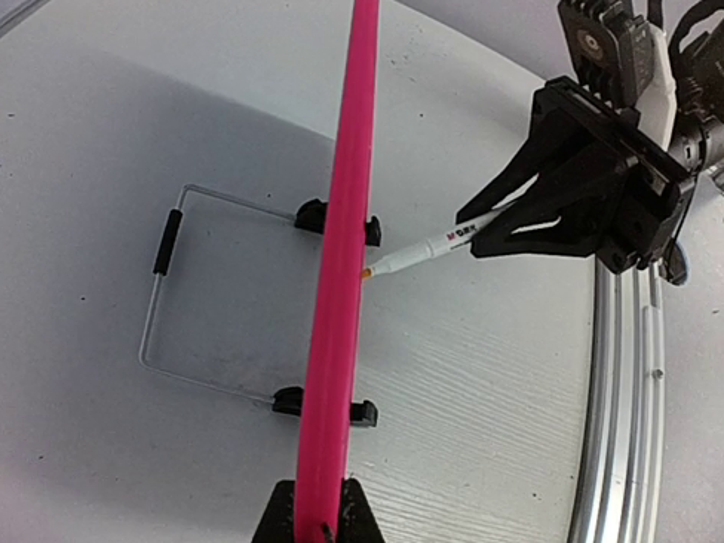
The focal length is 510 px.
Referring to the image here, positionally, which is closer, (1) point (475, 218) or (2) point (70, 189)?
(1) point (475, 218)

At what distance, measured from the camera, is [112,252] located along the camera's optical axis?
1.172ft

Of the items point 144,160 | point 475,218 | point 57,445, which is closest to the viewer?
point 475,218

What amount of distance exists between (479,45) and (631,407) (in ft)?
1.728

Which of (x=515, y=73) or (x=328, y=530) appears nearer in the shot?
(x=328, y=530)

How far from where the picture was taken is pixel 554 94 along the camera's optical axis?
0.248 m

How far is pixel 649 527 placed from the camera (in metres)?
0.386

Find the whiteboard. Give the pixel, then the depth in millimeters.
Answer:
(350, 190), 84 millimeters

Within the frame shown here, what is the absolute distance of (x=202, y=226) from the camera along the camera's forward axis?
0.395 meters

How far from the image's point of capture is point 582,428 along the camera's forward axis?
425mm

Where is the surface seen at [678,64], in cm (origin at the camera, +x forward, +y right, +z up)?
(24.3, 19.1, 11.8)

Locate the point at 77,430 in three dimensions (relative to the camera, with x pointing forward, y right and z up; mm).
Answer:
(291, -188, -110)

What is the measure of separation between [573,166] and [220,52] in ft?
1.378

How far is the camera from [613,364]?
0.463 m

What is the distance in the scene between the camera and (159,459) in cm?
30.3

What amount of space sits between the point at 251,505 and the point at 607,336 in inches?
14.81

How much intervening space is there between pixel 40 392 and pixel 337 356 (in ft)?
1.043

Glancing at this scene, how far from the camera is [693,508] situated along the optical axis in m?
0.415
